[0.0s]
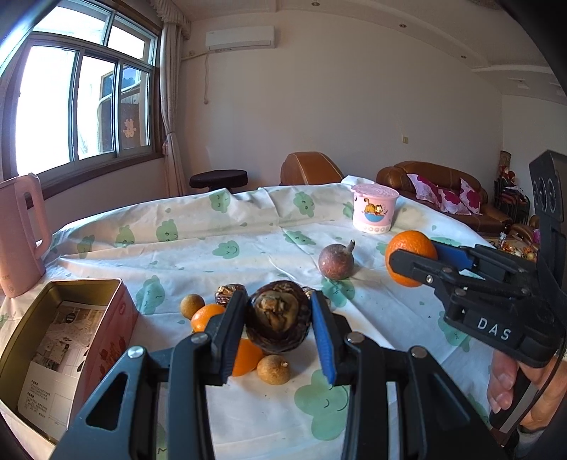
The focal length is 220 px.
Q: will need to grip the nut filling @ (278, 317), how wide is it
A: Approximately 0.8 inches
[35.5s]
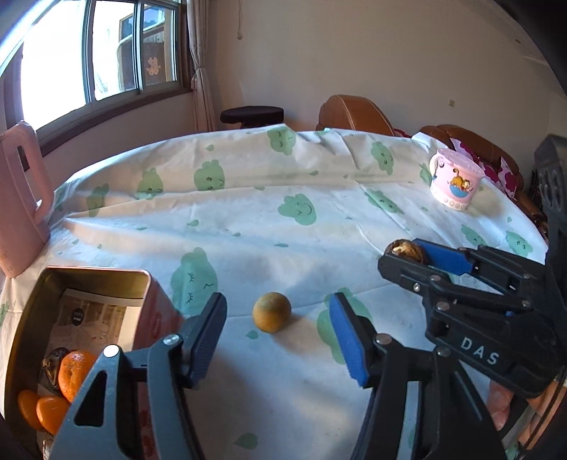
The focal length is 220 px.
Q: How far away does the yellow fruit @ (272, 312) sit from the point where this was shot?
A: Approximately 5.4 inches
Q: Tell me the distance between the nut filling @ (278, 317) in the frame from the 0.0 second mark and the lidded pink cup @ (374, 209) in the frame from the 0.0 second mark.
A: Approximately 13.9 inches
